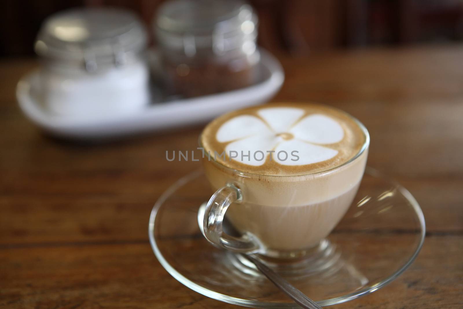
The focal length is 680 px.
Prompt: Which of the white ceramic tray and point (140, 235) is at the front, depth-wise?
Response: point (140, 235)

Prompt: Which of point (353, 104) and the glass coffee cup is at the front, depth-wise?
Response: the glass coffee cup

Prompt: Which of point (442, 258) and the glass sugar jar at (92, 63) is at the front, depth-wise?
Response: point (442, 258)

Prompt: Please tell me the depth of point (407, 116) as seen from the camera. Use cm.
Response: 64.6 centimetres

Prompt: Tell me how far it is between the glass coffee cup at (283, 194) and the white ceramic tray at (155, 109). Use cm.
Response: 23.0 centimetres

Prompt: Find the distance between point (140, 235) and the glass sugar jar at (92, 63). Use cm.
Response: 19.4 centimetres

